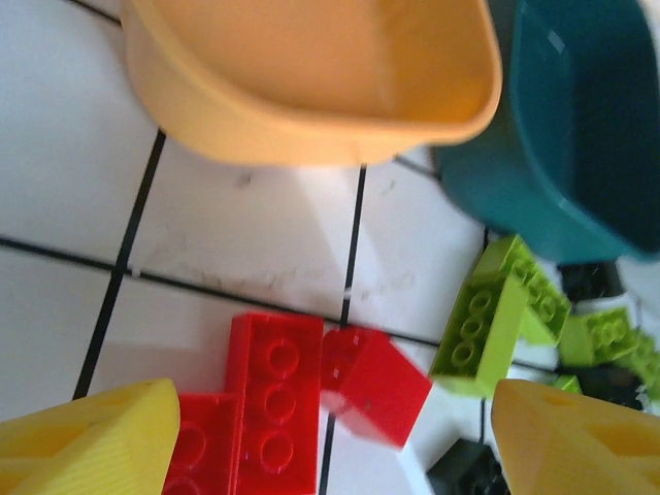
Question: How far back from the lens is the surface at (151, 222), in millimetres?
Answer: Approximately 158 millimetres.

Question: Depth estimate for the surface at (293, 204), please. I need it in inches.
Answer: About 7.6 inches.

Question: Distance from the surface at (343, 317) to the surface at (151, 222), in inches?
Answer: My estimate is 3.7 inches.

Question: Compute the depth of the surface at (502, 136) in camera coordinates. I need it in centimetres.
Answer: I'd say 19.6 centimetres.

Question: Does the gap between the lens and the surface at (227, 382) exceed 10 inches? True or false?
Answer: False.

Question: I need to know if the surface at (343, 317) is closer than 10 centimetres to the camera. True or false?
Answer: False.

